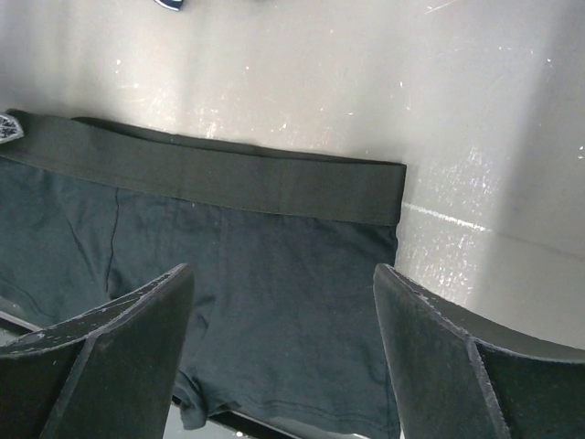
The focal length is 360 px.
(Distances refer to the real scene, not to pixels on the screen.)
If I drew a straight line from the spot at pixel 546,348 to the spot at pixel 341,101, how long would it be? Roughly 7.6 inches
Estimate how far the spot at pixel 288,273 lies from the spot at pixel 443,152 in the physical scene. Roughly 5.2 inches
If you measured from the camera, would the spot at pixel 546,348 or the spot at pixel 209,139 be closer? The spot at pixel 546,348
